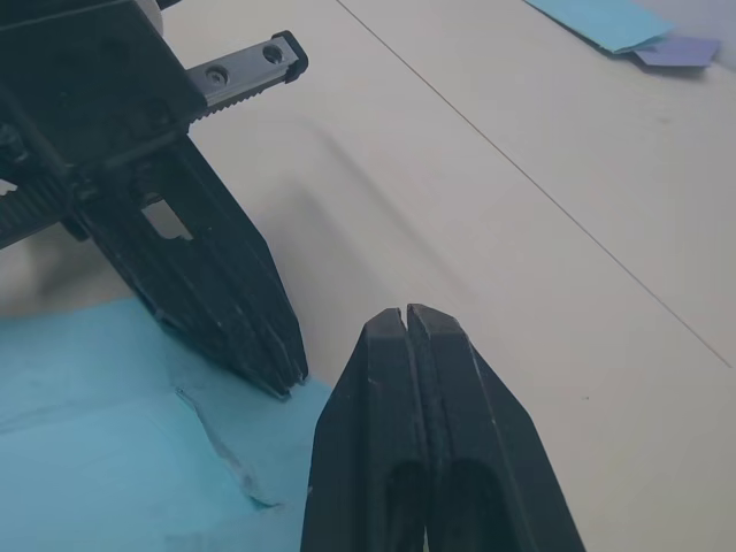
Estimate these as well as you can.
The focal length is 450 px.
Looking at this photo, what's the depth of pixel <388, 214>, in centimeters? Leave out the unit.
18.6

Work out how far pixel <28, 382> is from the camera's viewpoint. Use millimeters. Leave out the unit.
117

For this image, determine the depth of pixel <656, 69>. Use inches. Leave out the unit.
12.3

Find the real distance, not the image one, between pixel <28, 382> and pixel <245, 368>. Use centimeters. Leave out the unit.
6.2

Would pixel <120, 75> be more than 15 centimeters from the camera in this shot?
No

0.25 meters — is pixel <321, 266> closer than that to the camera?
Yes

